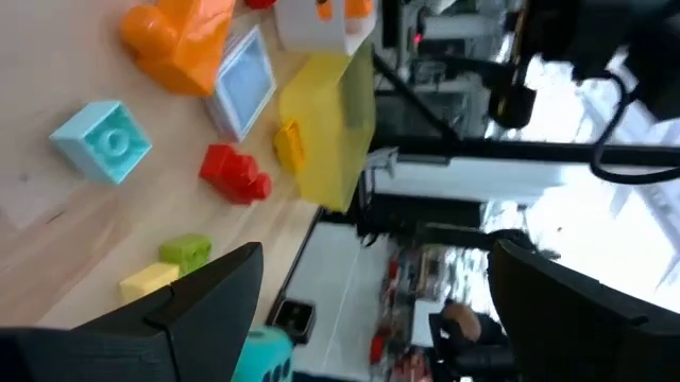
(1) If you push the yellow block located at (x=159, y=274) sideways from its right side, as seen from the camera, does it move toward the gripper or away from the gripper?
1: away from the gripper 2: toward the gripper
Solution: 1
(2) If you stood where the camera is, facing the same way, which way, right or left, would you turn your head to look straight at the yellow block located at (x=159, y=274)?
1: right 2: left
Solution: 2
